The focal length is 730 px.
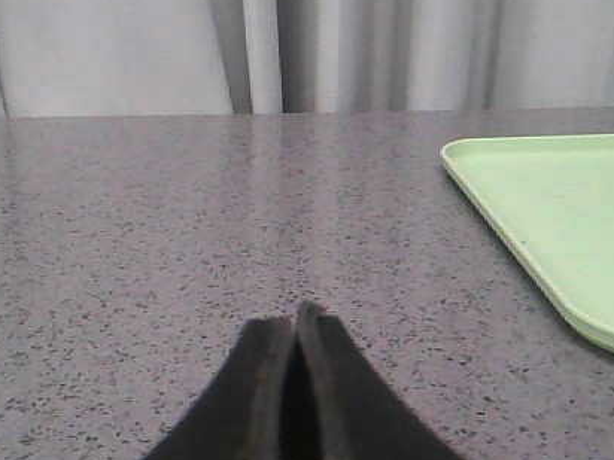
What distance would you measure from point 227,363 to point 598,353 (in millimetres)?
230

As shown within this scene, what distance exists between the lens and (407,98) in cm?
66.9

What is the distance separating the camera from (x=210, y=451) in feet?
0.256

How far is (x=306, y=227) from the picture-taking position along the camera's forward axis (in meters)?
0.409

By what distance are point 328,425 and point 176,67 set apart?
1.884ft

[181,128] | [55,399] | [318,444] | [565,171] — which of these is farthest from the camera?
[181,128]

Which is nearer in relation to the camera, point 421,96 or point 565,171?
point 565,171

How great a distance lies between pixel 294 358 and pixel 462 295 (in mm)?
237

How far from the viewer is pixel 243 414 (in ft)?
0.282

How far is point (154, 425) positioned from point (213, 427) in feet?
0.589

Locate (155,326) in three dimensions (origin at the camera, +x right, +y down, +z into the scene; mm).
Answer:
(-64, 41, 311)

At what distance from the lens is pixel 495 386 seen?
273 mm

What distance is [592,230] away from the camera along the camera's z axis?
399 millimetres

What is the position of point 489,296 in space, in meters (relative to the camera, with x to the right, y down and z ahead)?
(0.083, 0.030, 0.335)

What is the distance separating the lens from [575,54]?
653 millimetres

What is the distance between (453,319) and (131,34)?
1.360 ft

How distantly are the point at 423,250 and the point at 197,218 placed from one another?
0.431 feet

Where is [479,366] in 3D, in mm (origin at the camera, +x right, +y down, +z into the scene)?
(66, 52, 285)

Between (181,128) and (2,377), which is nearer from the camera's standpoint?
(2,377)

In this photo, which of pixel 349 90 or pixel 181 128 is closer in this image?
pixel 181 128

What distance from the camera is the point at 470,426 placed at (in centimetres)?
25.3

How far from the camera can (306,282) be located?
1.140ft

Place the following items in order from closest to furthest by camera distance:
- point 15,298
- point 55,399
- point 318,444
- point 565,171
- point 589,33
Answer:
point 318,444 < point 55,399 < point 15,298 < point 565,171 < point 589,33
